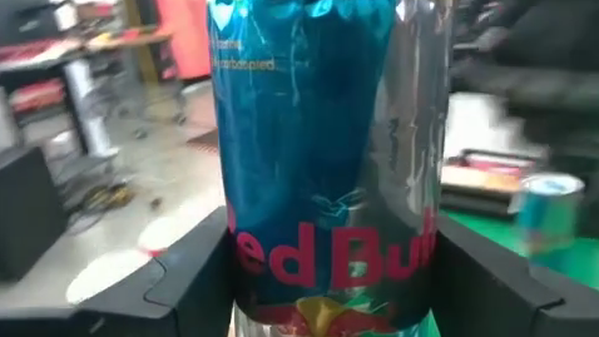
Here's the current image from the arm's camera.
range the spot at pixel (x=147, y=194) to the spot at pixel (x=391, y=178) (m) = 2.96
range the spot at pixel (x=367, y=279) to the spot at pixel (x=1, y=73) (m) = 3.32
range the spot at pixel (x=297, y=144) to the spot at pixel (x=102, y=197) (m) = 3.12
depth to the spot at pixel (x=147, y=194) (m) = 2.82
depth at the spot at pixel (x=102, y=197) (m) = 2.85
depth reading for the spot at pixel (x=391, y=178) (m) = 0.07
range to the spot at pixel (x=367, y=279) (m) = 0.08
